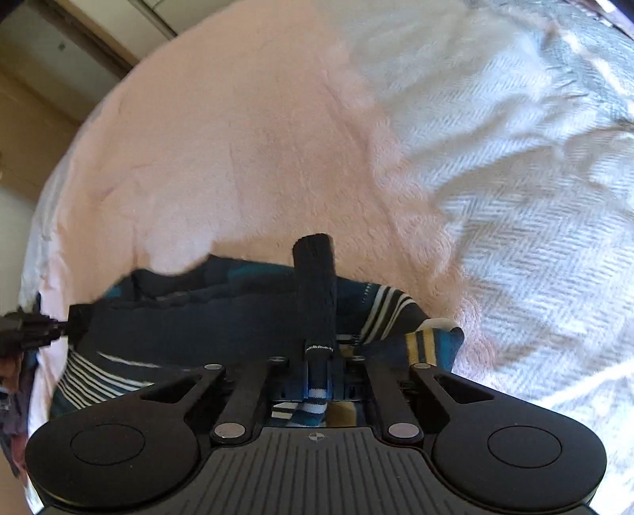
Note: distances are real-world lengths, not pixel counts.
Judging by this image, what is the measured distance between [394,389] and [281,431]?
34mm

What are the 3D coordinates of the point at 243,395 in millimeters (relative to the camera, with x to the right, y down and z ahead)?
(-18, 32, 72)

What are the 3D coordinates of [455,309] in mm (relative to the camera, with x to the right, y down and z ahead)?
(113, 28, 212)

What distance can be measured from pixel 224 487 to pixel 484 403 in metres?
0.062

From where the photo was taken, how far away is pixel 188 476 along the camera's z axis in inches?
1.64

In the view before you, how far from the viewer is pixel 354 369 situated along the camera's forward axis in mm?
98

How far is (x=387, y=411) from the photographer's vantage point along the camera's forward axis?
64 millimetres

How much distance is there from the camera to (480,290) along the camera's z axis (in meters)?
0.209

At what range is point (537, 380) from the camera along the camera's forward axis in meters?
0.164

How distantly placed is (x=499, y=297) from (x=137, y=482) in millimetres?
243

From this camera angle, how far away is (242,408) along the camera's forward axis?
0.217 ft

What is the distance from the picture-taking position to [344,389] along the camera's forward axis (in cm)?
9.4

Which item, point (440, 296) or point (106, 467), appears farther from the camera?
point (440, 296)

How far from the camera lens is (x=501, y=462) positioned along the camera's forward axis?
0.133 ft

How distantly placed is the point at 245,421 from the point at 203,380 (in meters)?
0.025

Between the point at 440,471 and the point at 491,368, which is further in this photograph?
the point at 491,368

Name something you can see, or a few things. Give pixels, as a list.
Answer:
- wall [60,60]
- shirt [423,345]

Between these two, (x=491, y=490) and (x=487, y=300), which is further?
(x=487, y=300)
